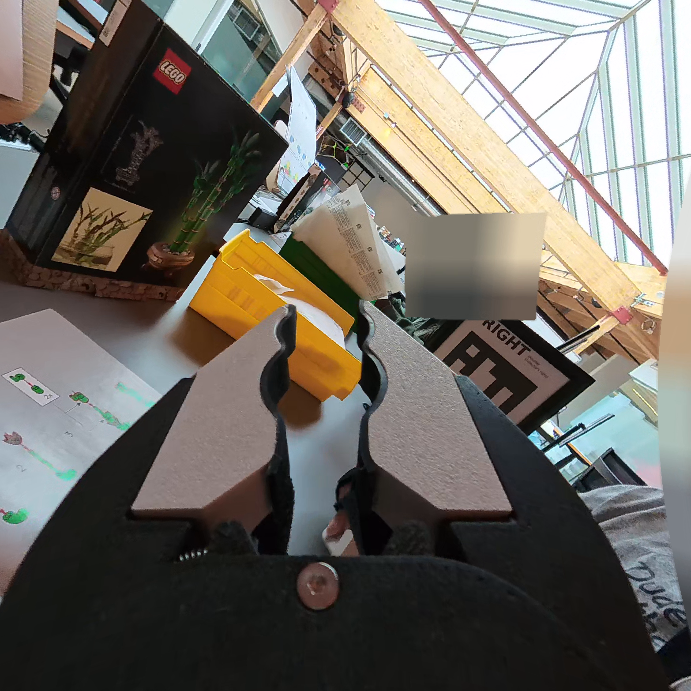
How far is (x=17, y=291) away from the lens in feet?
1.026

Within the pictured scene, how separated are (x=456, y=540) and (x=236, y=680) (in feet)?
0.122

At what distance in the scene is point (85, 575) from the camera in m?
0.054

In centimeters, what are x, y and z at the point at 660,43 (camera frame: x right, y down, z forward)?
(408.2, -396.1, 475.6)

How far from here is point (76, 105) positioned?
28.3cm

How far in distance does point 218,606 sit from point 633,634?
5.7cm

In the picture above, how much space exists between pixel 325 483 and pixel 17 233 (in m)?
0.418

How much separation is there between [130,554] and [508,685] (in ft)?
0.183

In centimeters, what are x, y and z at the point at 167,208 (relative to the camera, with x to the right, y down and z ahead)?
(-19.3, -14.8, 36.8)

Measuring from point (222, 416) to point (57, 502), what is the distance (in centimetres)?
22.6

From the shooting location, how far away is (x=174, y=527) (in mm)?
61

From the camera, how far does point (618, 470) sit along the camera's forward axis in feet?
5.422

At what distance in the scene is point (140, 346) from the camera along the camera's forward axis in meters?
0.381

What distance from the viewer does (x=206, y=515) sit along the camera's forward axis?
6.3 centimetres

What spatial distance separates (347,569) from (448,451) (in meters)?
0.033

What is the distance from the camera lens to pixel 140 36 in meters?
0.255

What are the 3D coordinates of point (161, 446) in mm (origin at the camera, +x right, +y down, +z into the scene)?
(-40, 21, 74)

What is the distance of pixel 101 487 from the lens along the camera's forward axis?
6.6 centimetres
